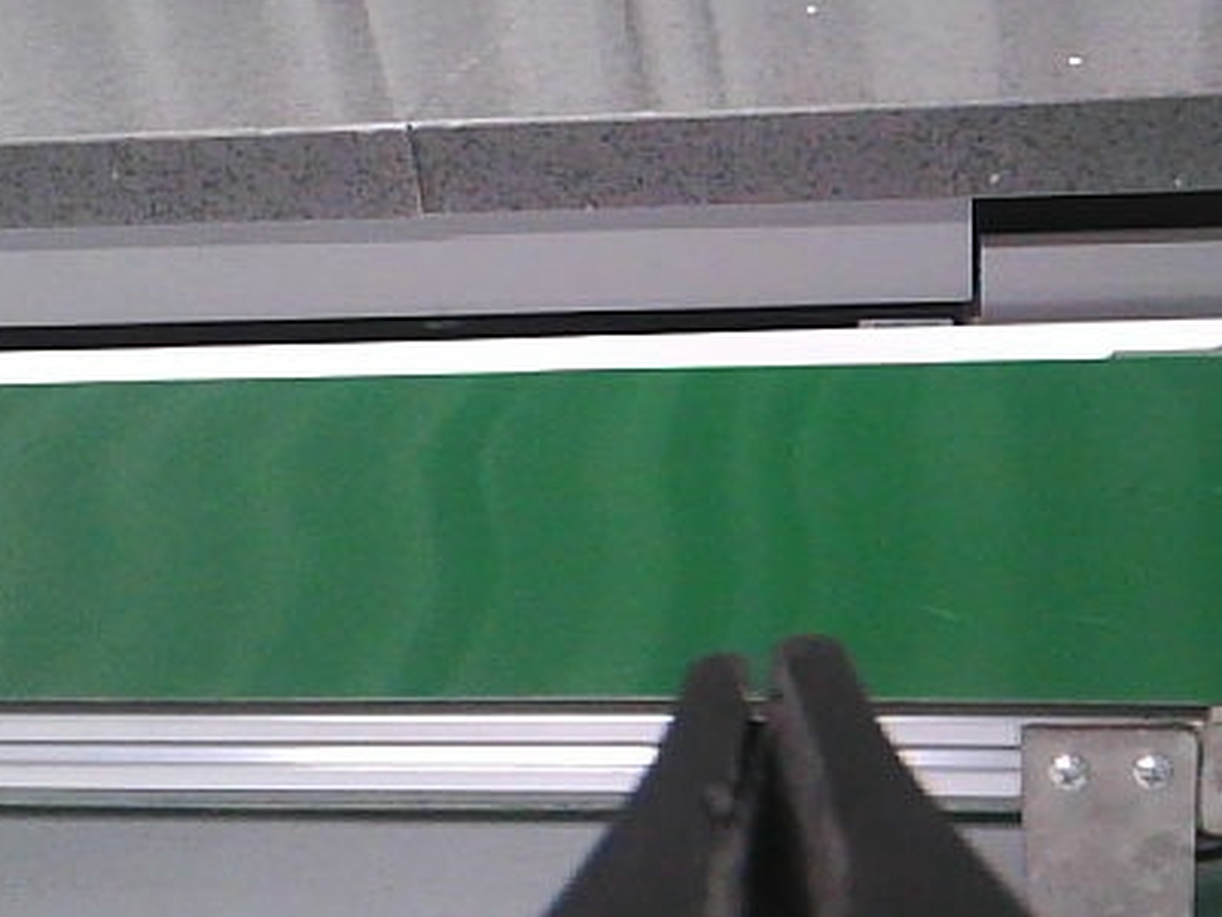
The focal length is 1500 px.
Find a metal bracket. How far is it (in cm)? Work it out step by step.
Pixel: (1107, 787)
Endpoints: (1028, 857), (1196, 857)
Size in pixels = 1196 - 1028 = 168 px
Actual size ~ 3.2 cm
Distance = focal length * actual size / size in pixels = 1500 * 3.2 / 168 = 28.6 cm
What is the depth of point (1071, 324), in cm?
60.6
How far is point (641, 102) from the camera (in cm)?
59.6
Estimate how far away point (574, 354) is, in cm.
61.1
